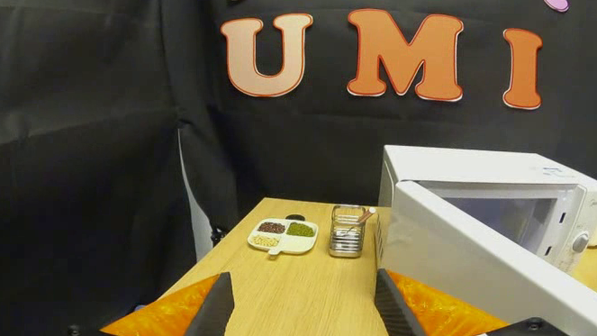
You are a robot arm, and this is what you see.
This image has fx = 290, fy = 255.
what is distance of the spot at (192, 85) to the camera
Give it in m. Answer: It's roughly 1.048 m from the lens.
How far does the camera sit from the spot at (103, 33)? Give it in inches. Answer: The spot at (103, 33) sits about 26.9 in away.
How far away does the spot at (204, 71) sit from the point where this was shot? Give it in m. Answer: About 1.051 m from the camera.
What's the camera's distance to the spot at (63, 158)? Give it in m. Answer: Estimated at 0.582 m.
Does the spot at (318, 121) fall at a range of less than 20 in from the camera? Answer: No.
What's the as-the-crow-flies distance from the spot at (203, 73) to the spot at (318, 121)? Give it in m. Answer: It's about 0.526 m.
